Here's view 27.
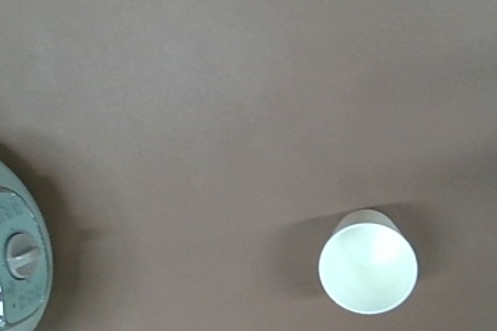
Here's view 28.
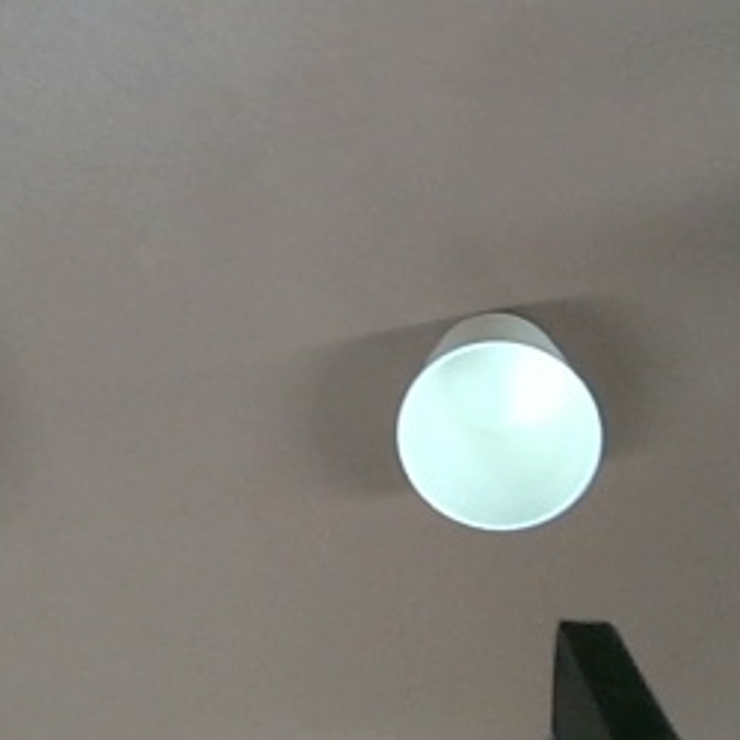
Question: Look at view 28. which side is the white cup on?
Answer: right

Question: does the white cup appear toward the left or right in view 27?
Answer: right

